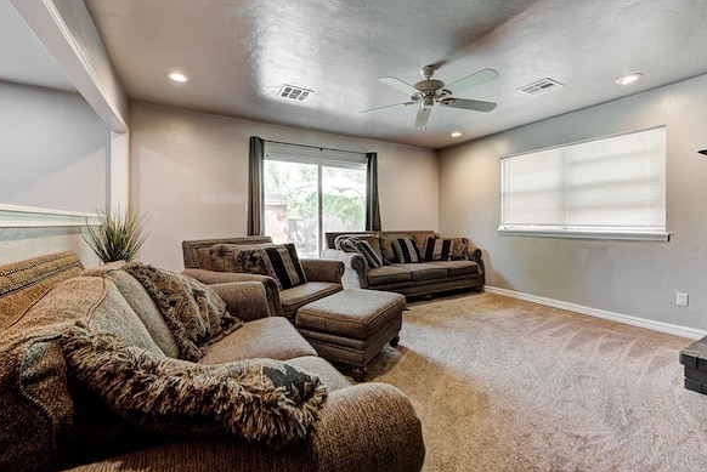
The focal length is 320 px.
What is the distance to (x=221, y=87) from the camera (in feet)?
10.8

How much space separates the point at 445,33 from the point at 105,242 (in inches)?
119

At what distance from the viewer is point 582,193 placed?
3912 mm

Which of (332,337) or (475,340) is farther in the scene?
(475,340)

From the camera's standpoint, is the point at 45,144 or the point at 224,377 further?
the point at 45,144

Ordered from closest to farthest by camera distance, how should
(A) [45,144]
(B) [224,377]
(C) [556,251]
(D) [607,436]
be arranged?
1. (B) [224,377]
2. (D) [607,436]
3. (A) [45,144]
4. (C) [556,251]

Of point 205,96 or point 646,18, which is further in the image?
point 205,96

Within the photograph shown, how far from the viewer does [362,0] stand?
6.52 ft

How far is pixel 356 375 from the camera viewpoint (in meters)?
2.19

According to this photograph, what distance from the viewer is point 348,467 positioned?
2.11ft

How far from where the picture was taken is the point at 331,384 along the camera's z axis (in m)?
1.22

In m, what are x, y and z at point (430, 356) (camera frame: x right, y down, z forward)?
(0.63, 0.97, 2.60)

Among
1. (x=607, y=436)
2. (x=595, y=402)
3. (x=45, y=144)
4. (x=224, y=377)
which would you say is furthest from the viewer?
(x=45, y=144)

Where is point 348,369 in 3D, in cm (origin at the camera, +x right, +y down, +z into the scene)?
(-4, 96, 232)

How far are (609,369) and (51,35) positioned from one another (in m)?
4.05

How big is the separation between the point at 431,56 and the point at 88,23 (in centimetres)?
239

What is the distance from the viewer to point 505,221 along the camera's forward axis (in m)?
4.82

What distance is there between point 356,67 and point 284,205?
7.69 ft

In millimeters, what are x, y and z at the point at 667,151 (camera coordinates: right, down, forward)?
(3103, -839, 3153)

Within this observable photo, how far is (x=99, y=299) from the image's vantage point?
98 centimetres

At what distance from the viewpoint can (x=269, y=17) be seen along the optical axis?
2.17 metres

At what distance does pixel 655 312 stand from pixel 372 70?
3667 millimetres

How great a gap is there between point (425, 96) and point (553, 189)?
248 cm
